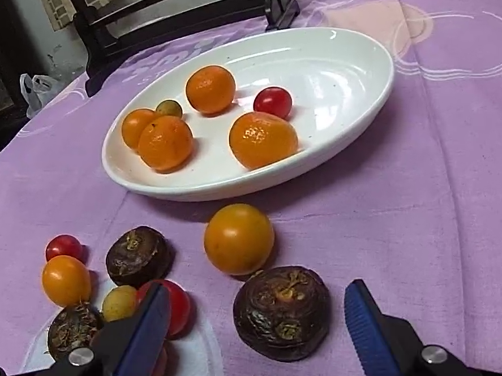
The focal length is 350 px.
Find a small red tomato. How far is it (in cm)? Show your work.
Location: (274, 101)
Endpoints: (256, 96), (291, 106)
Size in the image = √((291 − 256)² + (106 − 96)²) = 36 px
Real size ≈ 2.8 cm
Depth = focal length × real size ÷ size in the image = 350 × 2.8 ÷ 36 = 27.2 cm
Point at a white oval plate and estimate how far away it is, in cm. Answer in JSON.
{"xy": [337, 73], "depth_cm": 29.7}
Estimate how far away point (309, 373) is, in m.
0.14
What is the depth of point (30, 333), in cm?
20.0
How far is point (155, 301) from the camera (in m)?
0.10
